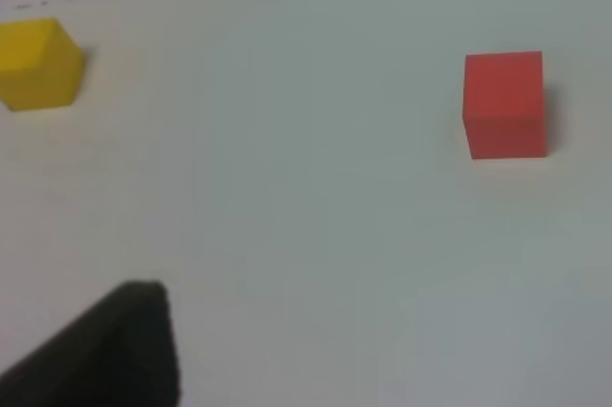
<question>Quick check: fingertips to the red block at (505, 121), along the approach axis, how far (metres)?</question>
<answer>Approximately 0.26 metres</answer>
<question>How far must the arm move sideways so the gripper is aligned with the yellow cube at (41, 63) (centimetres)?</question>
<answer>Left: 21 centimetres</answer>
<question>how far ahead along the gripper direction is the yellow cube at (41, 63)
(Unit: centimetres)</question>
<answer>Approximately 36 centimetres</answer>
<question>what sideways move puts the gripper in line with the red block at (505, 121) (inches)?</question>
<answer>Right: 2 inches</answer>
